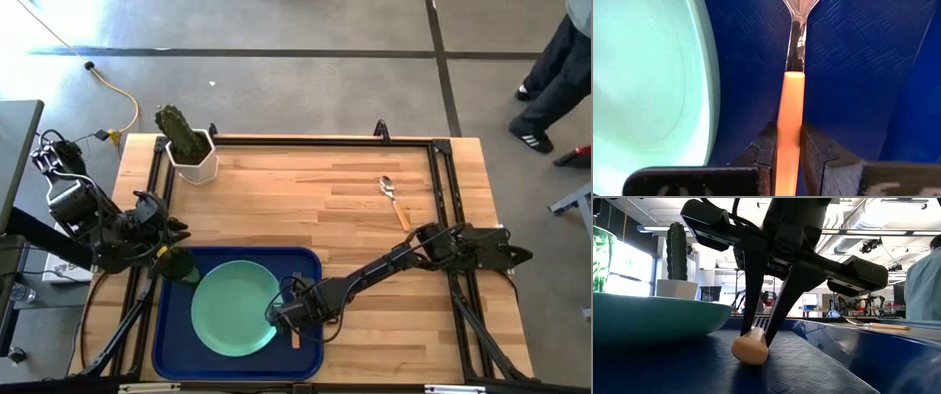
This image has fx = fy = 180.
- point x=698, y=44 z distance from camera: 0.098 m
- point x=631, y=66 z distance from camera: 0.129 m
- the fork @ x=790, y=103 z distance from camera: 0.093 m
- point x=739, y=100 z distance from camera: 0.118 m
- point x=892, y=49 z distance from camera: 0.083 m
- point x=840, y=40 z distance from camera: 0.088 m
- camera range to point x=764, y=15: 0.091 m
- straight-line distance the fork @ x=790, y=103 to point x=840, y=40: 0.041 m
